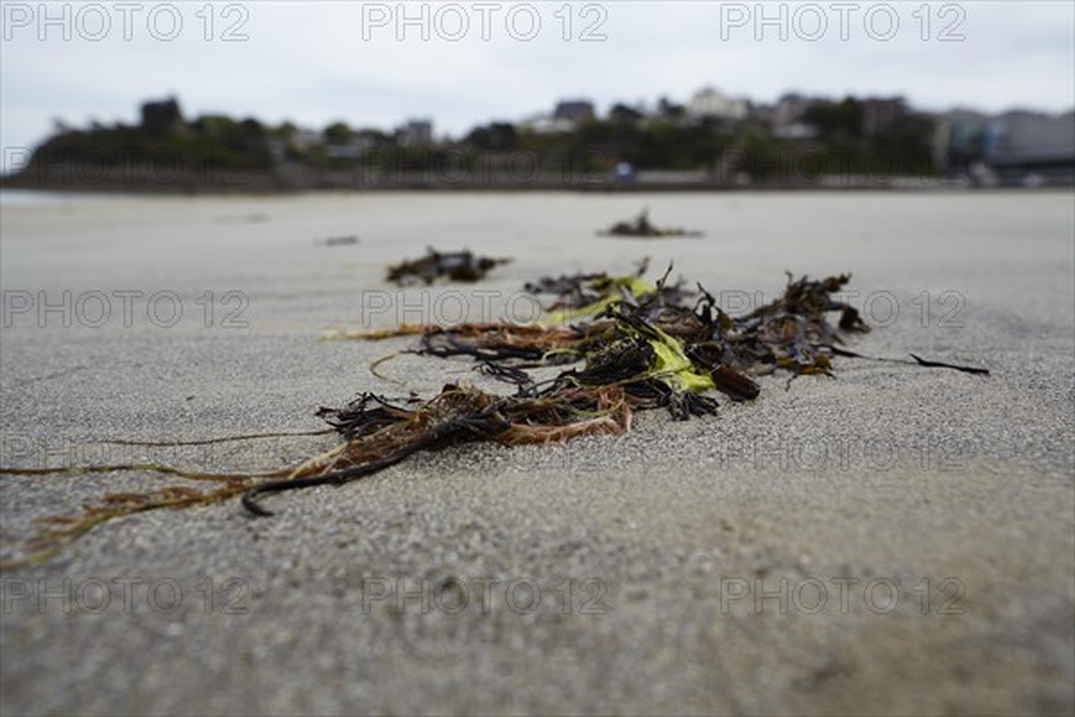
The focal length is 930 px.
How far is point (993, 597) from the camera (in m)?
1.366
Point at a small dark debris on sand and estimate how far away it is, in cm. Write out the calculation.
Pixel: (445, 267)
Edges: (389, 273), (509, 262)
Size in the image = √((509 − 389)² + (273 − 262)²) = 121 px
Real size ≈ 24.0 cm
Depth = focal length × real size / size in the image = 930 × 24.0 / 121 = 184.5 cm
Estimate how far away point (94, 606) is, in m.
1.372
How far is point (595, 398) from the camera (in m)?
1.473
